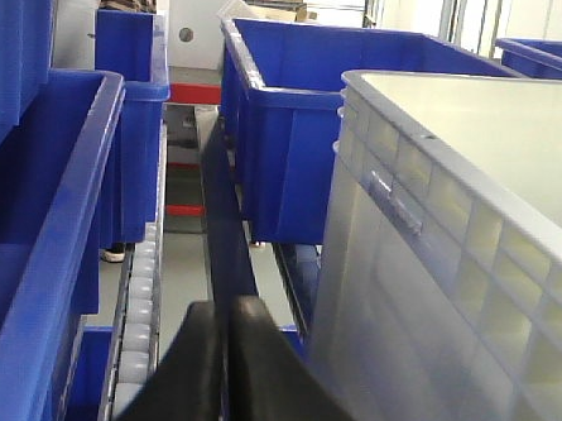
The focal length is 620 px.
Operator: What depth does the camera see point (524, 402) at?
A: 0.12m B: 0.22m
Robot: B
Operator: how far apart point (83, 226) and point (173, 405)
A: 0.12m B: 0.07m C: 0.04m D: 0.21m
Robot: D
Operator: Compute the depth of point (293, 256) in camera coordinates.
A: 0.15m B: 0.31m C: 1.37m D: 0.65m
Robot: D
